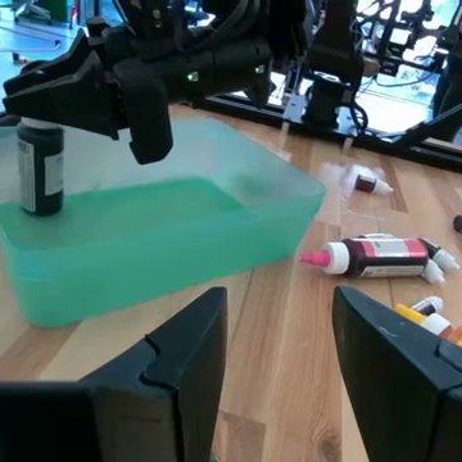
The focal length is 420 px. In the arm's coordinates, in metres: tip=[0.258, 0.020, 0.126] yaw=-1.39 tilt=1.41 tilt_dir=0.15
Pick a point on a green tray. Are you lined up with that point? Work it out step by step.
Green tray: pixel (216, 239)
Going straight down, the gripper lands: below the image
Offset right in the image ≈ -0.015 m
Offset up in the image ≈ 0.185 m
Image right, in the arm's axes = (cos(yaw), sin(yaw)) = (cos(-1.39), sin(-1.39)) = (0.180, -0.984)
Image up, in the arm's axes = (-sin(yaw), cos(yaw)) = (0.984, 0.180)
Move = offset right · image right + offset up · image up = -0.015 · (0.180, -0.984) + 0.185 · (0.984, 0.180) = (0.179, 0.048) m
New position = tip + move = (0.258, 0.020) + (0.179, 0.048) = (0.437, 0.068) m
Distance to move = √(0.179² + 0.048²) = 0.185 m
Lined up (within 0.02 m)? 0.185 ≥ 0.02, so no
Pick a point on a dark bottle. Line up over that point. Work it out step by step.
Dark bottle: pixel (40, 167)
Going straight down, the gripper lands: below the image
Offset right in the image ≈ -0.168 m
Offset up in the image ≈ 0.239 m
Image right, in the arm's axes = (cos(yaw), sin(yaw)) = (cos(-1.39), sin(-1.39)) = (0.180, -0.984)
Image up, in the arm's axes = (-sin(yaw), cos(yaw)) = (0.984, 0.180)
Move = offset right · image right + offset up · image up = -0.168 · (0.180, -0.984) + 0.239 · (0.984, 0.180) = (0.205, 0.208) m
New position = tip + move = (0.258, 0.020) + (0.205, 0.208) = (0.463, 0.228) m
Distance to move = √(0.205² + 0.208²) = 0.292 m
Lined up already (within 0.02 m)? 0.292 ≥ 0.02, so no
